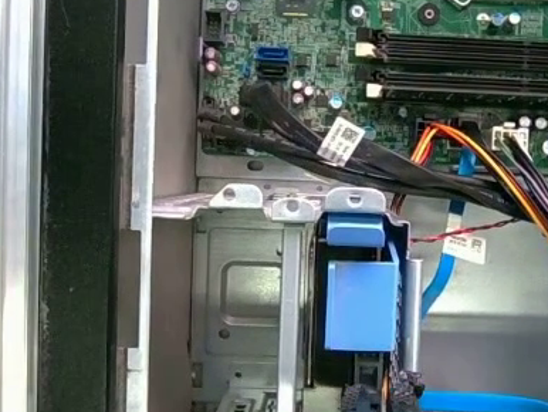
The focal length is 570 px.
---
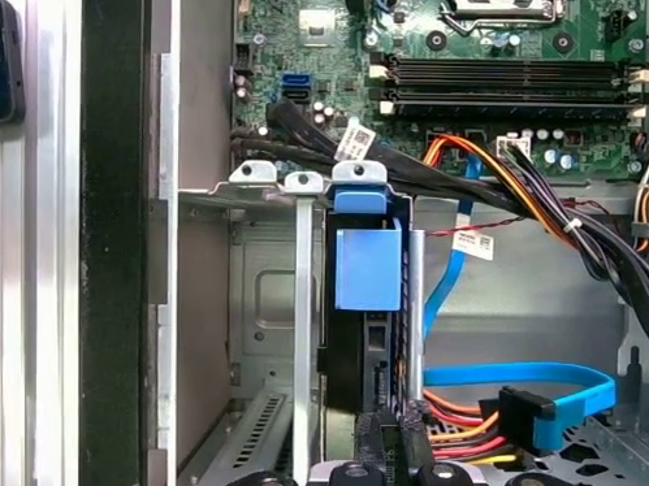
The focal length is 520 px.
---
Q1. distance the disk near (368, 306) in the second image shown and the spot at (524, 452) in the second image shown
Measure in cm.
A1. Close to 6.8 cm.

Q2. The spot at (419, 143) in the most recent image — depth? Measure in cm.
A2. Around 29.9 cm.

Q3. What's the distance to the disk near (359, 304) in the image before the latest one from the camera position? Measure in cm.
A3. Its depth is about 16.3 cm.

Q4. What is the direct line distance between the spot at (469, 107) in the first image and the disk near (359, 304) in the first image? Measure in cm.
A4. About 16.6 cm, straight-line.

